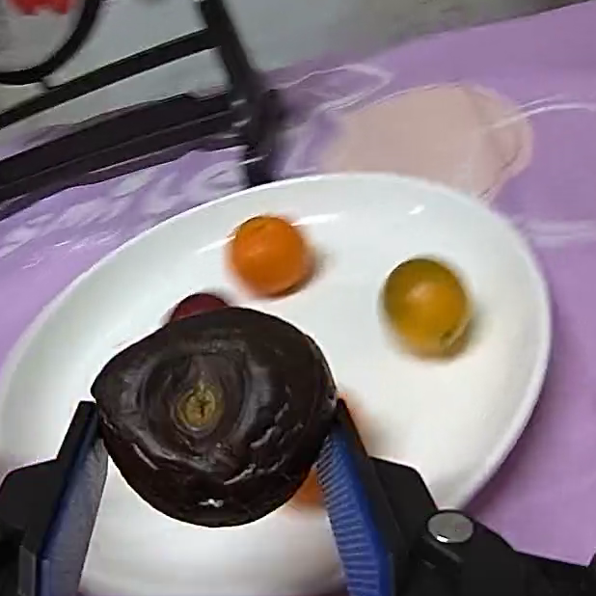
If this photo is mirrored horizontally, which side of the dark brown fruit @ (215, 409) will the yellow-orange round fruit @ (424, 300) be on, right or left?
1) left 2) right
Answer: 1
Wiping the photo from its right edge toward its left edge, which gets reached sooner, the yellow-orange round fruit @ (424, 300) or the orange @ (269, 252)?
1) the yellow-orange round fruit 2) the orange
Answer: 1
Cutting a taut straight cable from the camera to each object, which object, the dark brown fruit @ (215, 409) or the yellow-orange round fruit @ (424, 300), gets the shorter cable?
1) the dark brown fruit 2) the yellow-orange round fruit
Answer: 1
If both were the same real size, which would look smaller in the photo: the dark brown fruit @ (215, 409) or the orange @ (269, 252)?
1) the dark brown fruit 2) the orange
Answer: 2
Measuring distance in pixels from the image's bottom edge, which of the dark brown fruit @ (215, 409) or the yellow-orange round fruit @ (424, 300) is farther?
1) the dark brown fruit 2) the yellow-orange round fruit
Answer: 2
